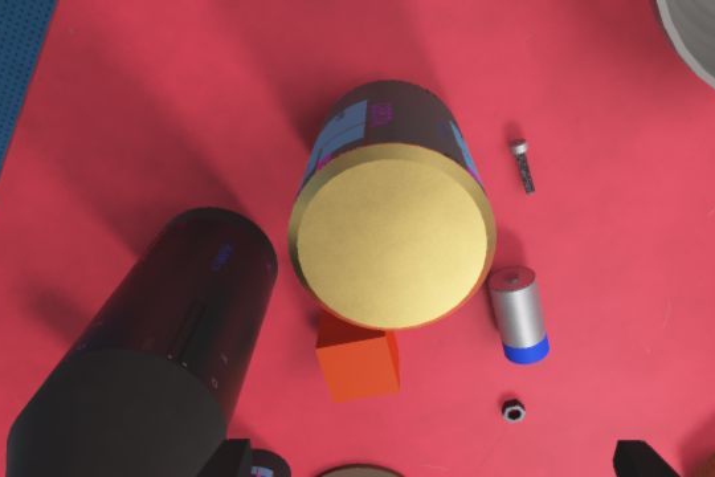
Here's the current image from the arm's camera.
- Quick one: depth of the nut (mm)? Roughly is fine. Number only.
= 383
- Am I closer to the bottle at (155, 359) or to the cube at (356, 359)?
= bottle
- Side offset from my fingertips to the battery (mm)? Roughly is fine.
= right 63
